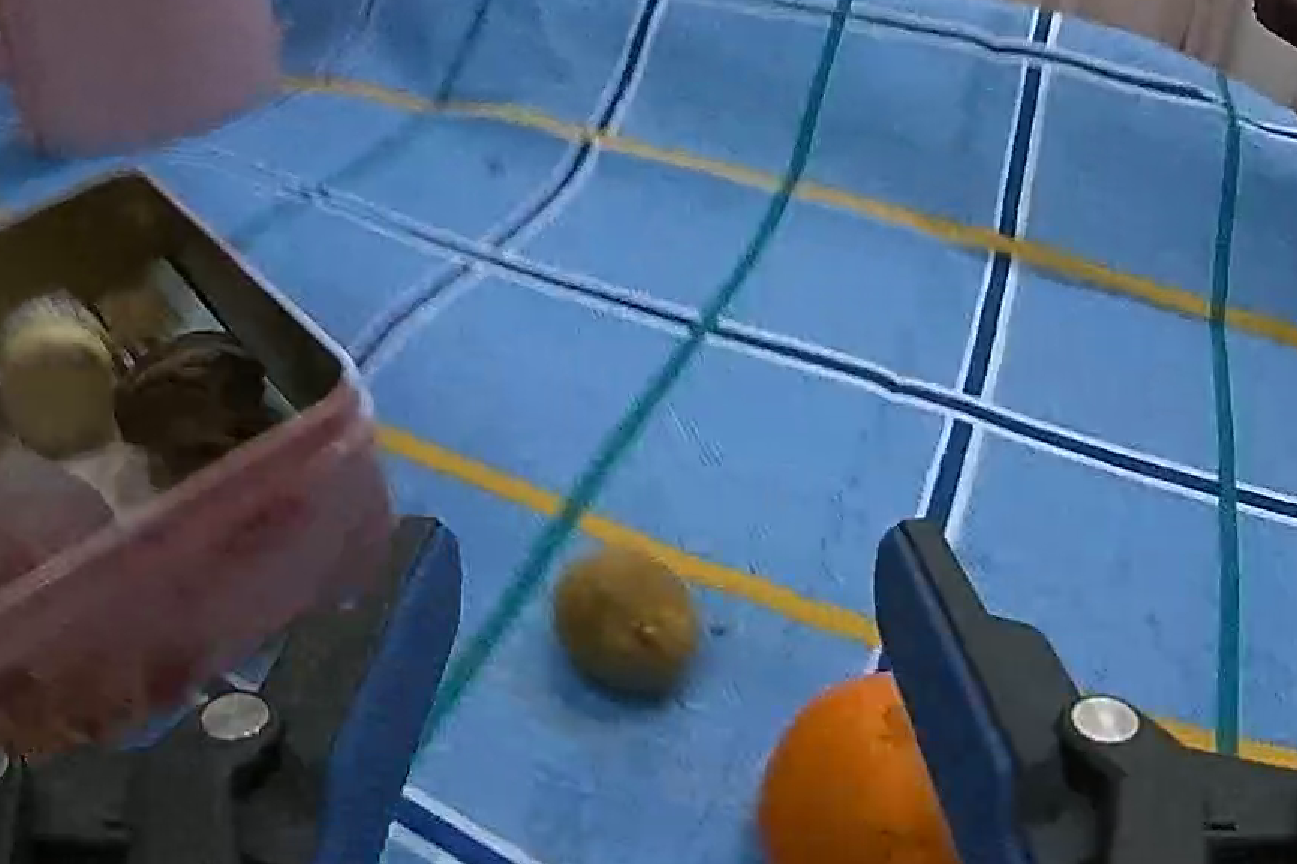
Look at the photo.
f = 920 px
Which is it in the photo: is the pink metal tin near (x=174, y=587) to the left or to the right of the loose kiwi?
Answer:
left
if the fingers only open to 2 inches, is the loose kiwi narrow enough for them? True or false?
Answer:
true
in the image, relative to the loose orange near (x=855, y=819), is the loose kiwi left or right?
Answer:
left
